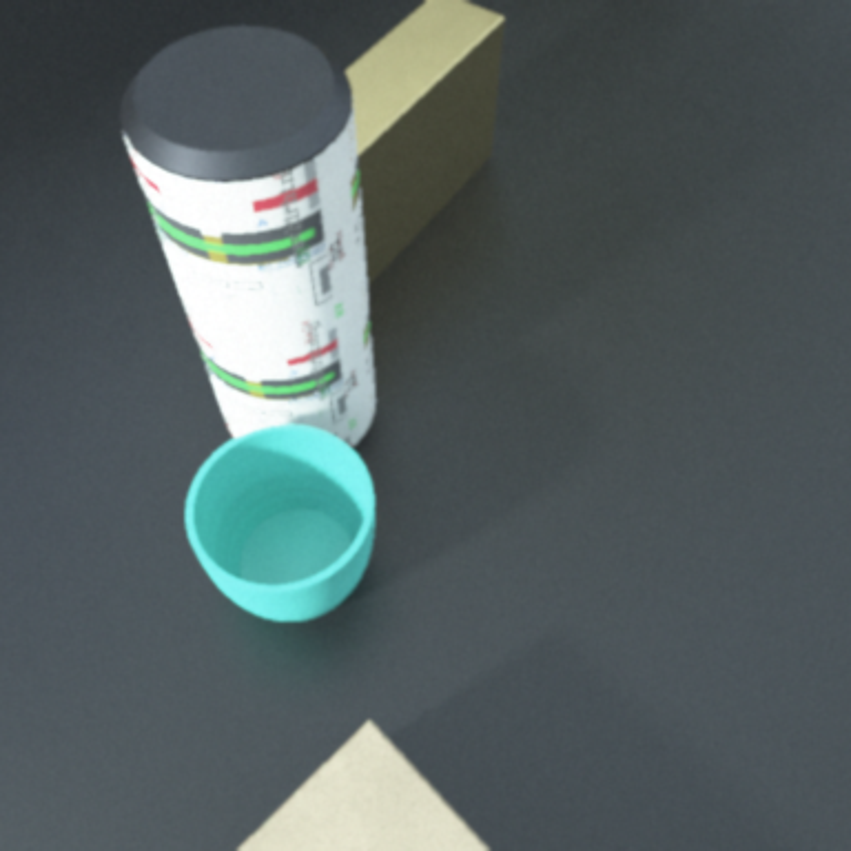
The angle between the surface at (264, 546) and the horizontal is 0 degrees.
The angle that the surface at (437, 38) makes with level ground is 0 degrees.
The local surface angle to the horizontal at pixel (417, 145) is 90 degrees.
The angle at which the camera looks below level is 58 degrees.
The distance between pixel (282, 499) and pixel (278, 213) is 113 millimeters.
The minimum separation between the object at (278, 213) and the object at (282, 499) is 7 millimeters.
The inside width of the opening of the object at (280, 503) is 49 millimeters.
